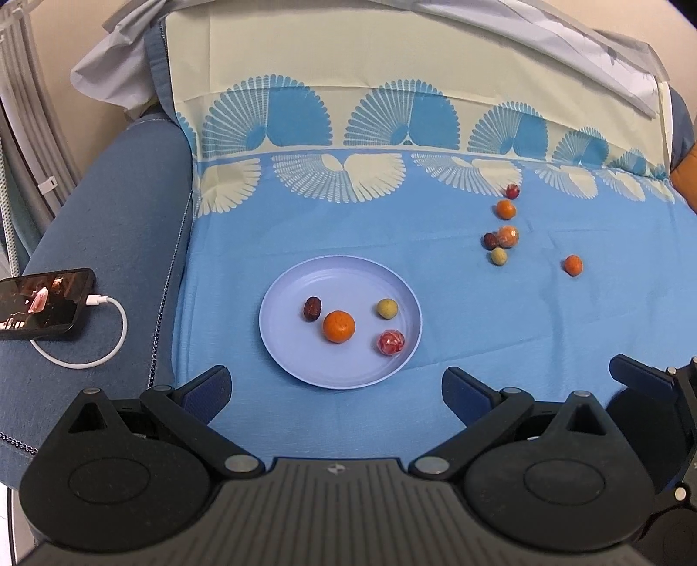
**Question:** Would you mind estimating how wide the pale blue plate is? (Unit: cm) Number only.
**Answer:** 19.9

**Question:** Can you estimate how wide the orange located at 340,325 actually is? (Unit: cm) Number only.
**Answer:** 3.8

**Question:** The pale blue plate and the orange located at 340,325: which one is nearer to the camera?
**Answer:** orange

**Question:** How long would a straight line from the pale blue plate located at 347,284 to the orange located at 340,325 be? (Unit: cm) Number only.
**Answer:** 8.5

